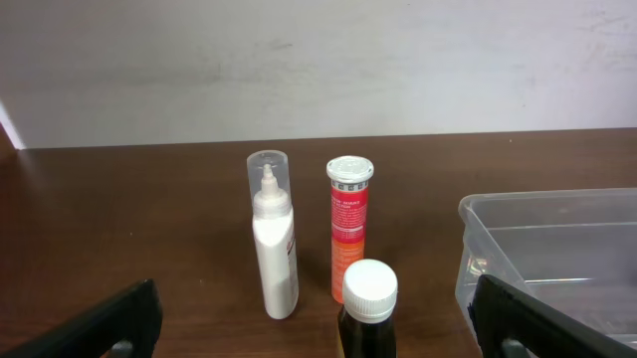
Figure out whether the surface at column 204, row 286 or the surface at column 175, row 119 is nearer the camera.
A: the surface at column 175, row 119
B: the surface at column 204, row 286
B: the surface at column 204, row 286
Is the surface at column 355, row 230 out past 20 cm from the camera?
A: No
B: Yes
B: Yes
Give me the depth of the surface at column 67, row 116.
A: 59 cm
B: 107 cm
A: 59 cm
Quick one: the surface at column 404, row 211 or the surface at column 201, row 259, which is farther out from the camera?
A: the surface at column 404, row 211
B: the surface at column 201, row 259
A: the surface at column 404, row 211
Please report the distance between the lens and the surface at column 180, row 336.
A: 9 cm
B: 27 cm
C: 15 cm
B: 27 cm
Kindly provide the distance between the surface at column 67, row 116 and the surface at column 404, row 211.
A: 101 cm
B: 62 cm
C: 39 cm
D: 24 cm
B: 62 cm
